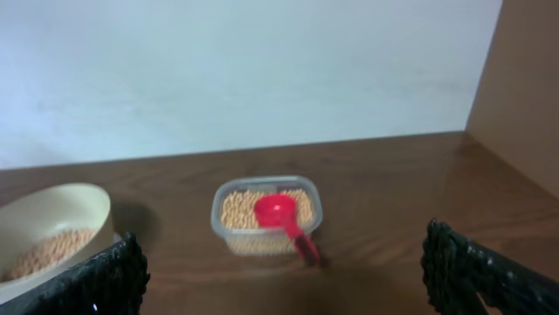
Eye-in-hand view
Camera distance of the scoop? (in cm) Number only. 43.7
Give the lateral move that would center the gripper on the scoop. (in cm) left: 0.5
